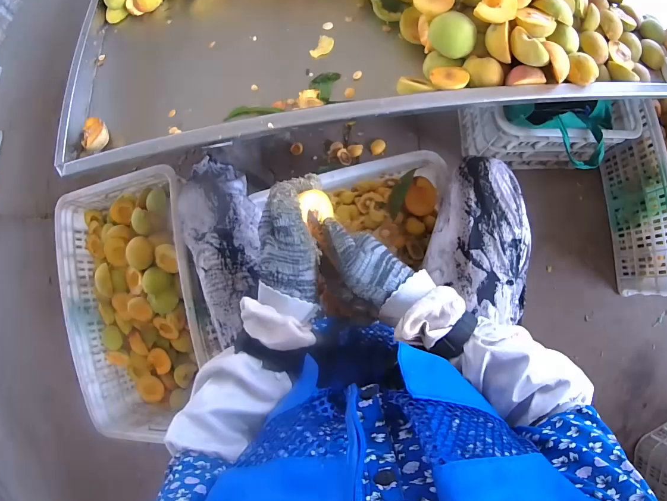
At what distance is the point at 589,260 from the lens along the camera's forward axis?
31.48 inches

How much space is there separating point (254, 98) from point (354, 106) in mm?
161

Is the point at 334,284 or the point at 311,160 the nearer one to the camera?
the point at 334,284

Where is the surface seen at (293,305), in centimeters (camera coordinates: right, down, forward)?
(-4.0, 5.5, 36.3)

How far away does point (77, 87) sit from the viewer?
50.5 centimetres

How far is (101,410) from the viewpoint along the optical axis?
27.32 inches

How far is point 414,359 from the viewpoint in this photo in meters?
0.290

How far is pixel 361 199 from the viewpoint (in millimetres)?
648

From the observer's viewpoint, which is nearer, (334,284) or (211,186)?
(334,284)

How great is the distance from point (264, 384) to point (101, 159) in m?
0.404

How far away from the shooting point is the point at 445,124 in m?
0.864

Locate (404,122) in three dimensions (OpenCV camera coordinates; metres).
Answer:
(0.175, -0.317, 0.862)

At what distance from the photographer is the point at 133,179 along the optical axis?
679 millimetres

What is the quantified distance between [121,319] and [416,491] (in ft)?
2.568

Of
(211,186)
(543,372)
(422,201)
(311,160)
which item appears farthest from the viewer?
(311,160)

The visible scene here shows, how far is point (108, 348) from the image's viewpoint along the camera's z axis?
0.795m

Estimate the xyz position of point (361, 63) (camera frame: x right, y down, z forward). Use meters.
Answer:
(0.036, -0.264, 0.473)

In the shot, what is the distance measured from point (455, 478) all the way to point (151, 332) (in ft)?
2.532

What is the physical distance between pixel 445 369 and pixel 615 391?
2.890 feet

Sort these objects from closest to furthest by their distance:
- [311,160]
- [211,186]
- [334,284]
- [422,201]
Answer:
[334,284] < [211,186] < [422,201] < [311,160]

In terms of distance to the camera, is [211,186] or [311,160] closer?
[211,186]

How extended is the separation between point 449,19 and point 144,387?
37.94 inches

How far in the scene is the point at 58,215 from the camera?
0.720m
